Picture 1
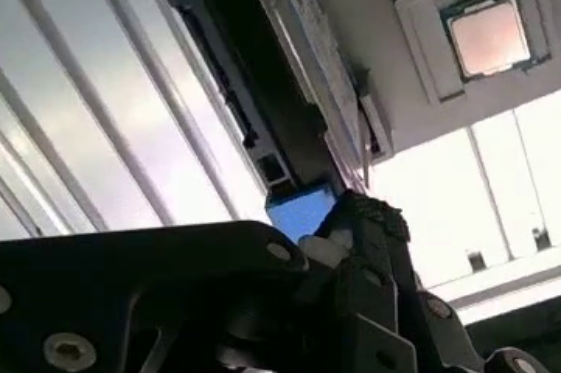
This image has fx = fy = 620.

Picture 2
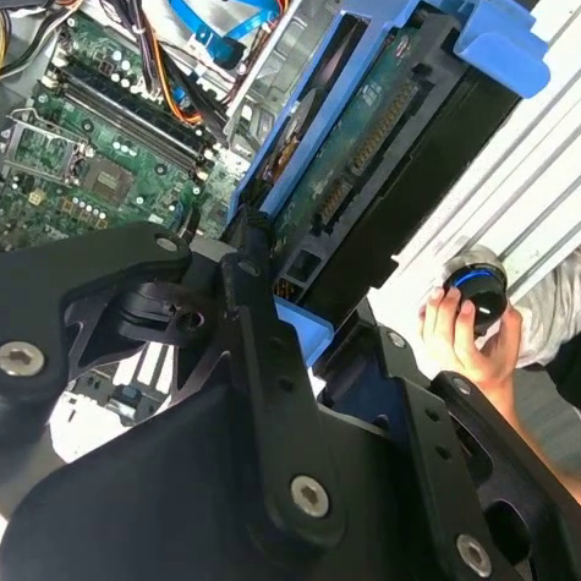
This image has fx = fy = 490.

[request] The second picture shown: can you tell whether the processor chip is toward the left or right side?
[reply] left
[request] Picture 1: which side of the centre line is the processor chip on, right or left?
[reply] right
